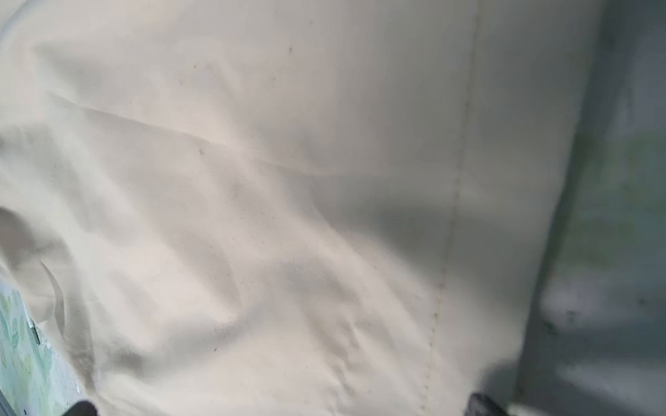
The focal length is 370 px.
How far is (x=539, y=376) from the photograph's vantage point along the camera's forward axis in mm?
106

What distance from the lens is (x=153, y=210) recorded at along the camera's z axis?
15.8cm

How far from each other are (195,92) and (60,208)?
0.148 m

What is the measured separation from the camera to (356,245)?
116 mm

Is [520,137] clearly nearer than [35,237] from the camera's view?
Yes

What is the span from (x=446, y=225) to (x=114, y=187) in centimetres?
15.3

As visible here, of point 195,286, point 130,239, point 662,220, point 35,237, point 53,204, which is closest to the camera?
point 662,220

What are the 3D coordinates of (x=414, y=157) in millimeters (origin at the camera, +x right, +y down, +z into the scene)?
(22, -13, 107)

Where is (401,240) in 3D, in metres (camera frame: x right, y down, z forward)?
(0.019, 0.009, 0.112)

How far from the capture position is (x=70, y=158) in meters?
0.192

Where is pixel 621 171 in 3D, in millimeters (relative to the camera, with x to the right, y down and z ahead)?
(61, -8, 92)

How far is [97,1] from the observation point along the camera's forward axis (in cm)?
15.1

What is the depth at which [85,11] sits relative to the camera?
157 millimetres

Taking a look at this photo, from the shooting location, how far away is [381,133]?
0.109 m

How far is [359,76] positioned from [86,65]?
0.148 metres

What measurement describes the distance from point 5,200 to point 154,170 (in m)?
0.230

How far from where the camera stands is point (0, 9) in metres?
0.221

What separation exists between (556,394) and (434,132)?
69 mm

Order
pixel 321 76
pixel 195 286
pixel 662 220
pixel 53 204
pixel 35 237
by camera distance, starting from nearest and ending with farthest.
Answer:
pixel 662 220
pixel 321 76
pixel 195 286
pixel 53 204
pixel 35 237

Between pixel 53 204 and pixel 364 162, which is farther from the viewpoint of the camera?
pixel 53 204

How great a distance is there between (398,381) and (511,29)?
0.094 m

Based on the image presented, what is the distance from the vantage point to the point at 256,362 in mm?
139

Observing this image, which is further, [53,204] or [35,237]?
[35,237]
